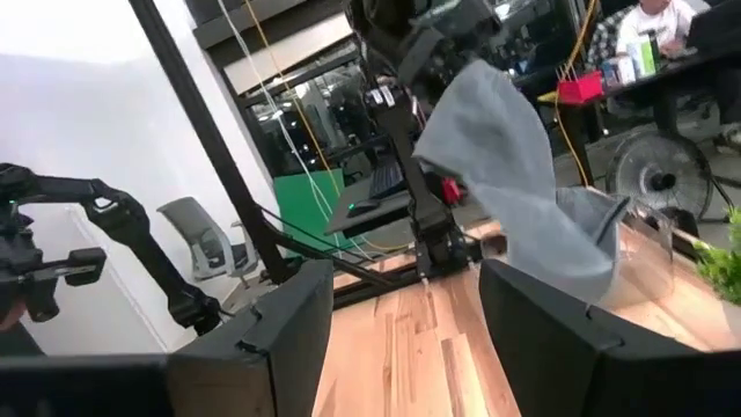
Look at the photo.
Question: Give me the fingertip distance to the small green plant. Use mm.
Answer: 443

